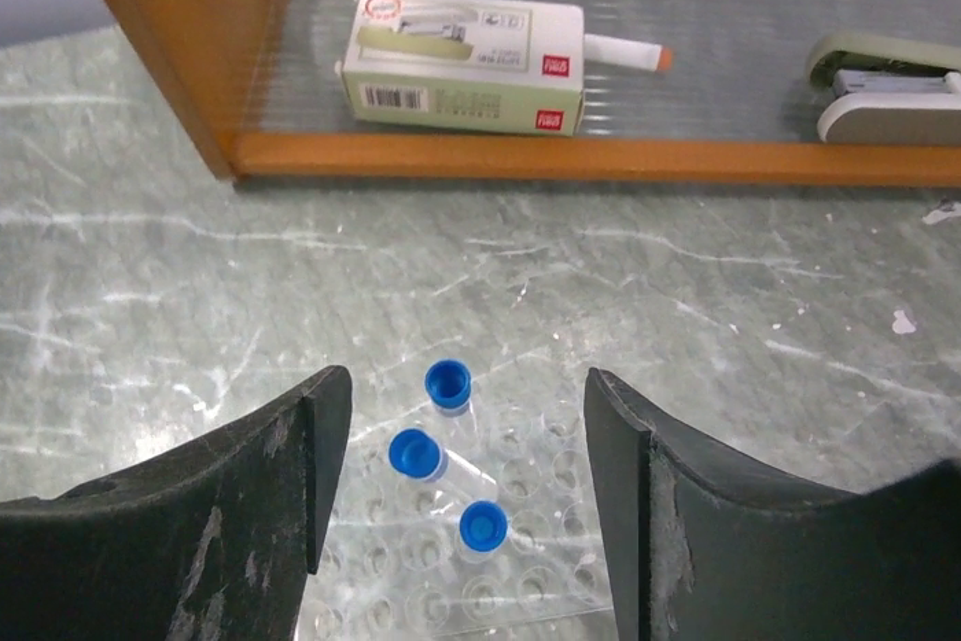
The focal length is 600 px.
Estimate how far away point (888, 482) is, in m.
0.250
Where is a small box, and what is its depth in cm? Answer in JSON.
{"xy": [464, 63], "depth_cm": 27.3}
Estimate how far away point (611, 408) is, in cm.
11.4
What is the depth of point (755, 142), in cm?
31.3
